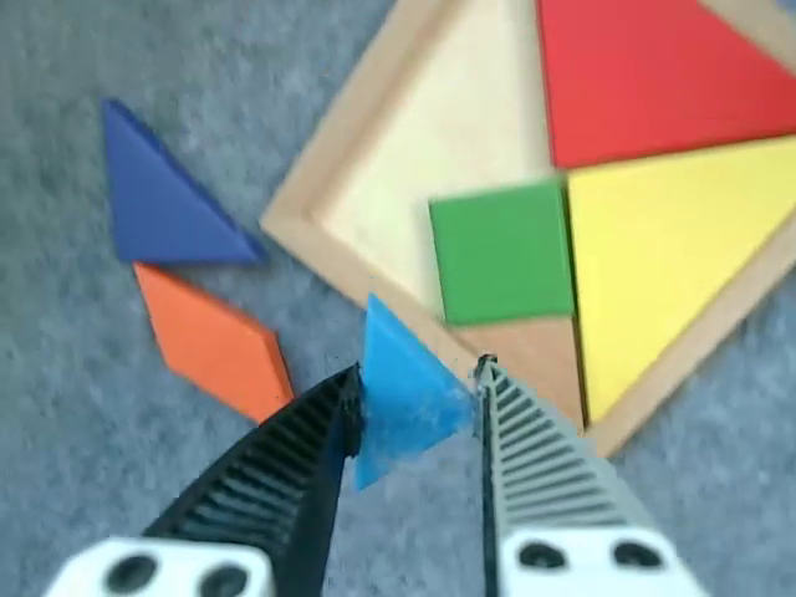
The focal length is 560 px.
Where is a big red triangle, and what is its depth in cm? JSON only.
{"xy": [648, 75], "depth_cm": 14.0}
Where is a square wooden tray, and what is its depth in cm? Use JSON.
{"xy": [338, 127], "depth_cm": 15.6}
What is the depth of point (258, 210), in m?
0.174
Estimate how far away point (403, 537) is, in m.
0.184
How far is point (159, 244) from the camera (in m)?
0.172
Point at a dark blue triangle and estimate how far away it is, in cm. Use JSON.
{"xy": [156, 200], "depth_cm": 17.0}
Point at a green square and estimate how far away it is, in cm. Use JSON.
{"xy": [504, 253], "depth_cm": 15.3}
